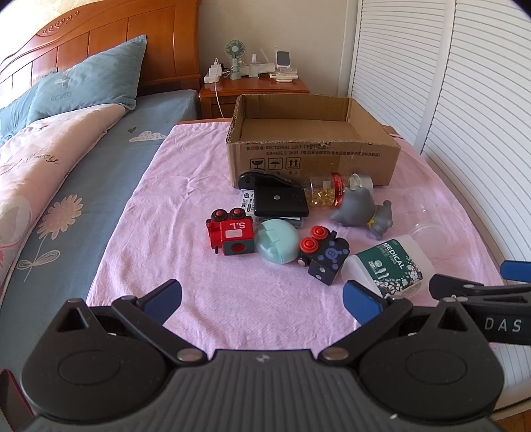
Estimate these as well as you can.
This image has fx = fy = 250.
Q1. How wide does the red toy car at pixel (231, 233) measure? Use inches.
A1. 2.0 in

